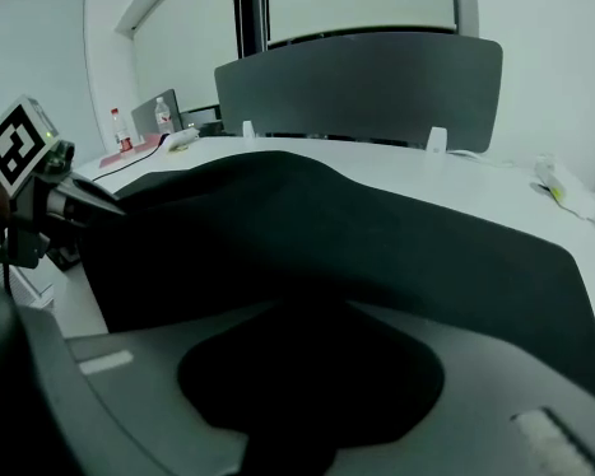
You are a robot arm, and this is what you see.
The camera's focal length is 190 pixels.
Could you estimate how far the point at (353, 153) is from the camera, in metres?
0.354 m.

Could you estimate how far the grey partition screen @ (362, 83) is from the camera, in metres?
0.315 m.

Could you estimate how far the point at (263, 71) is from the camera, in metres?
0.404 m.

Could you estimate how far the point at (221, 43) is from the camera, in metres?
0.580 m.

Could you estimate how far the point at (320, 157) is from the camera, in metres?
0.350 m.

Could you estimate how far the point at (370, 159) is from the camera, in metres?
0.317 m.

